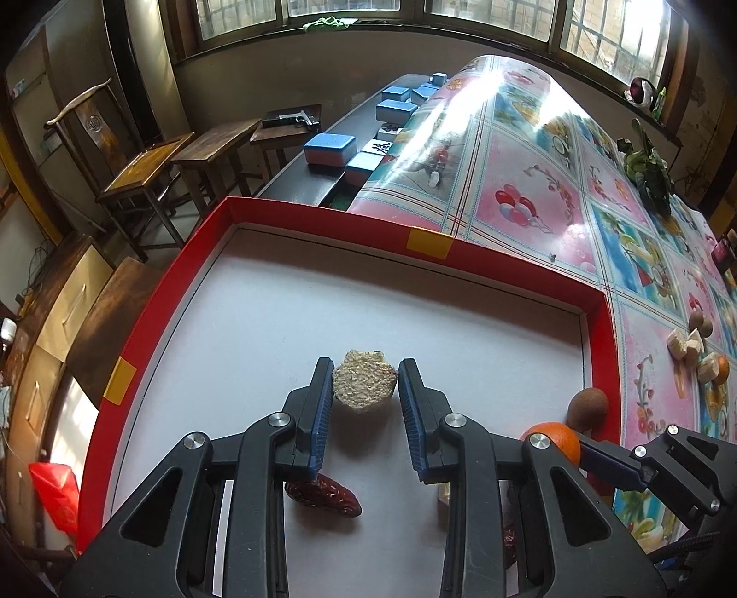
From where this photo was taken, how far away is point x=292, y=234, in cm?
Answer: 17.7 cm
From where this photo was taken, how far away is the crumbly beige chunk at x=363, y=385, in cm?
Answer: 11.0 cm
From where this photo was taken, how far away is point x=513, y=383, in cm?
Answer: 13.4 cm
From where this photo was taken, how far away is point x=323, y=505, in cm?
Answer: 9.0 cm
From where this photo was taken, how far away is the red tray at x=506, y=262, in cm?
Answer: 14.8 cm
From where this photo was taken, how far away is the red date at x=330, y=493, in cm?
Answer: 9.2 cm
